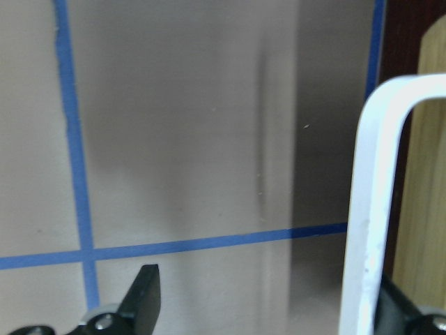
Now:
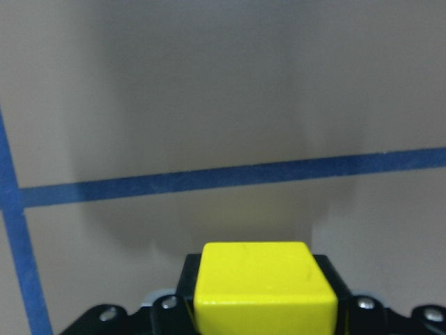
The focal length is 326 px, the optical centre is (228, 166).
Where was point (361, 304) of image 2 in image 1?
on the gripper
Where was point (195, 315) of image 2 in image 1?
on the gripper
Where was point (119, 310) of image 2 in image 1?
on the gripper
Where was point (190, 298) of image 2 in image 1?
on the gripper
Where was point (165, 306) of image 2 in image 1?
on the gripper
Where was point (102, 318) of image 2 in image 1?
on the gripper
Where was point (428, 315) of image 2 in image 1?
on the gripper
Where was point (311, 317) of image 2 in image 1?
out of view
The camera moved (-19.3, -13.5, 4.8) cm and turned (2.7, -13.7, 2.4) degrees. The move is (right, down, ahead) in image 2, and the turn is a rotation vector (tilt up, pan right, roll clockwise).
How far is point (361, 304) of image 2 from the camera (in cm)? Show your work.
In image 1: it moves with the camera, so can't triangulate
Depth: about 10.5 cm
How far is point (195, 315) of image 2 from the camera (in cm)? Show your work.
In image 1: it moves with the camera, so can't triangulate
Depth: about 11.0 cm
